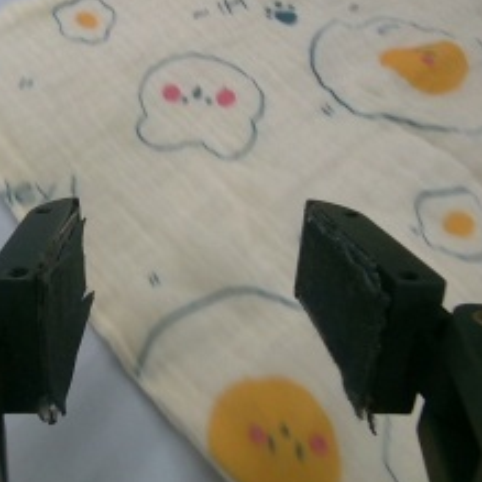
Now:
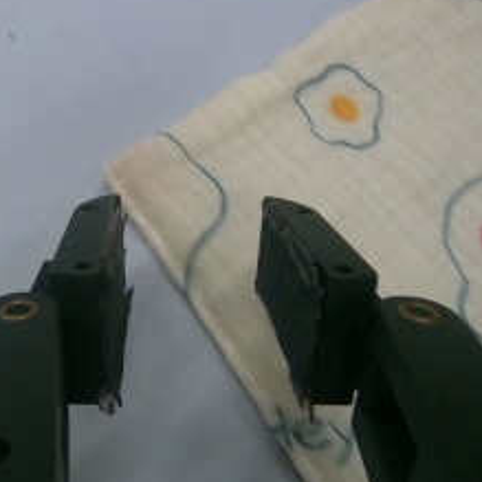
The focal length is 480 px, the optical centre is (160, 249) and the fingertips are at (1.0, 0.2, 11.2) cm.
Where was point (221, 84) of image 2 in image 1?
out of view
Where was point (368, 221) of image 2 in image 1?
[87, 82]
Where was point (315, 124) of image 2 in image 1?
[64, 28]
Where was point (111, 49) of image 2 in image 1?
out of view
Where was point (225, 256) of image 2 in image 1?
out of view
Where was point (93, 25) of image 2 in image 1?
out of view
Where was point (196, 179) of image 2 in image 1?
out of view
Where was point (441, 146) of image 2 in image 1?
[147, 41]
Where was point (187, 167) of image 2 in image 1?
out of view
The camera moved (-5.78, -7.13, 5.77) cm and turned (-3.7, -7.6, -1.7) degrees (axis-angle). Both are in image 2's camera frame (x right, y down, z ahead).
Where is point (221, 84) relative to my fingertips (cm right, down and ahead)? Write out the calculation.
Match in image 1: out of view, so can't triangulate
Estimated depth ~ 15.2 cm
Right of the camera = (x - centre x) * depth / focal length = (221 - 160) * 15.2 / 480 = 1.9 cm
Down from the camera = (y - centre y) * depth / focal length = (84 - 249) * 15.2 / 480 = -5.2 cm
Offset = (right, down, depth) - fingertips = (1.9, -5.2, 15.2) - (1.0, 0.2, 11.2) = (0.9, -5.4, 4.0) cm
Between the fingers? no
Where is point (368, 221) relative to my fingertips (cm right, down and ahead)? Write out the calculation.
Match in image 1: (87, 82)
Lens distortion: small
Without the rotation = (87, 82) rotated by (3.7, 7.6, 1.7) degrees = (156, 47)
Parallax in x = 156 - 368 = -212 px
Pixels from centre = 156 - 160 = -4 px
Depth = (focal length * move right - pixels from centre * move ahead) / parallax = (480 * (-5.78) - (-4) * 5.77) / (-212) = (-2774.4 - (-23.08)) / (-212) = -2751.32 / (-212) = 13.0 cm
Right of the camera = (x - centre x) * depth / focal length = (368 - 160) * 13.0 / 480 = 5.6 cm
Down from the camera = (y - centre y) * depth / focal length = (221 - 249) * 13.0 / 480 = -0.8 cm
Offset = (right, down, depth) - fingertips = (5.6, -0.8, 13.0) - (1.0, 0.2, 11.2) = (4.6, -1.0, 1.8) cm
Between the fingers? no
